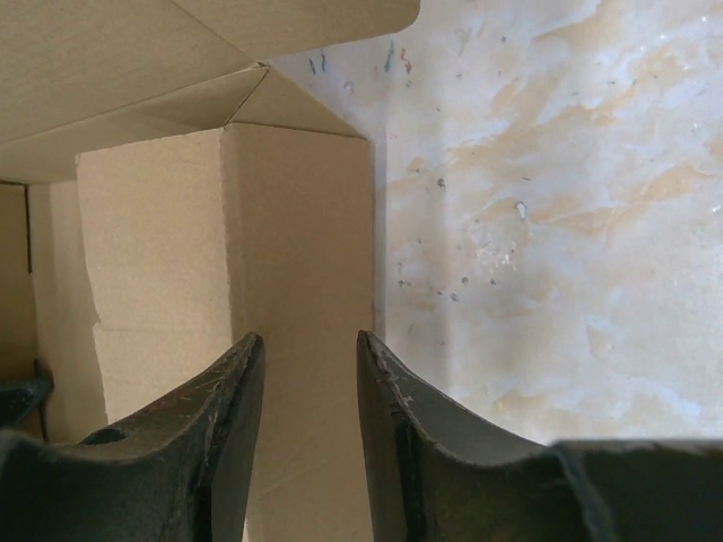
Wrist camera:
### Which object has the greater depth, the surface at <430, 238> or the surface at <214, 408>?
the surface at <430, 238>

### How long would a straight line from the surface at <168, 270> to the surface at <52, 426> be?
240 millimeters

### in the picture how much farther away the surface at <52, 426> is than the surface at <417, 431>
234 millimeters

